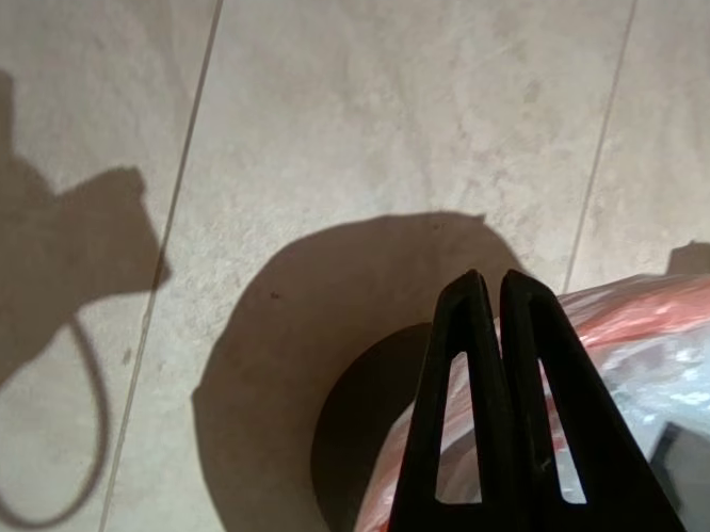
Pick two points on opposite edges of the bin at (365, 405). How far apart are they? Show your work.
True size ≈ 14.6 cm
Endpoints: (319, 512), (399, 329)
Size in pixels = √((399 − 319)² + (512 − 329)²) = 200 px
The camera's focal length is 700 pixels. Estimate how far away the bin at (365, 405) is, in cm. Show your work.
Depth = focal length × true size / size in pixels = 700 × 14.6 / 200 = 51.1 cm
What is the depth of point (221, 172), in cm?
45.5
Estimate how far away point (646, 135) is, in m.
0.580
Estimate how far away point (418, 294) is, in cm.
52.1
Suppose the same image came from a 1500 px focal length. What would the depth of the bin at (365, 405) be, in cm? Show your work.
Depth = focal length × true size / size in pixels = 1500 × 14.6 / 200 = 109.5 cm
